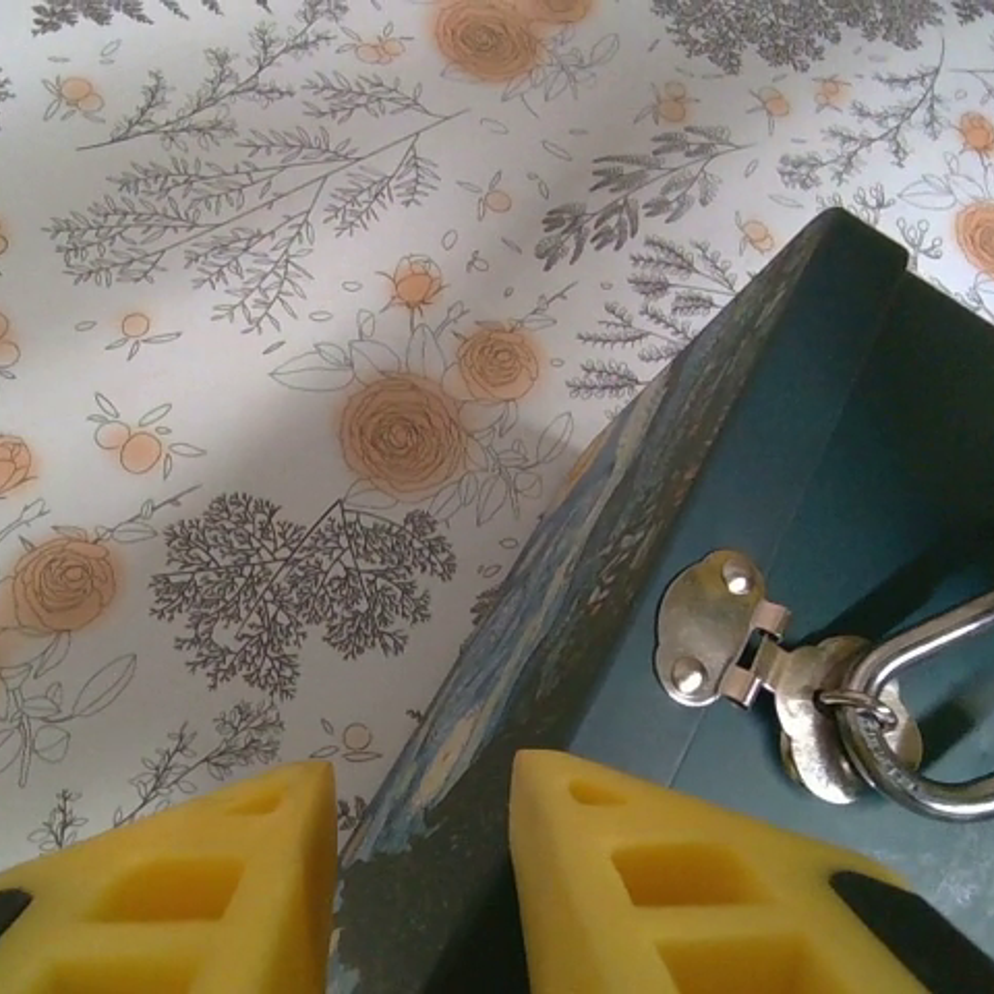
The approach-axis offset between the TCP and the dark-blue box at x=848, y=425 is 44 mm.
The up/down move of the end effector in its own frame that lines it up with the dark-blue box is 29 mm up.
In this image, the dark-blue box sits on the gripper's right.
